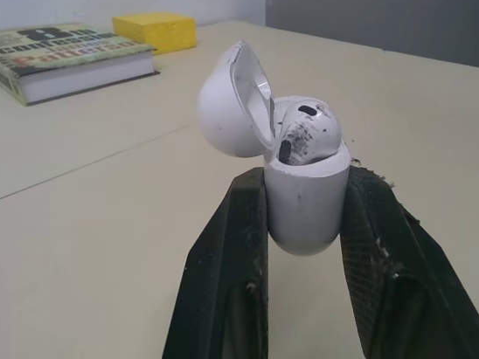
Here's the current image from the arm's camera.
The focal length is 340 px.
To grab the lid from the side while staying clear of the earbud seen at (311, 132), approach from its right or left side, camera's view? left
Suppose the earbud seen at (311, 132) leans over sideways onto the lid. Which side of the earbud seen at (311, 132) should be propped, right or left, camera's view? left
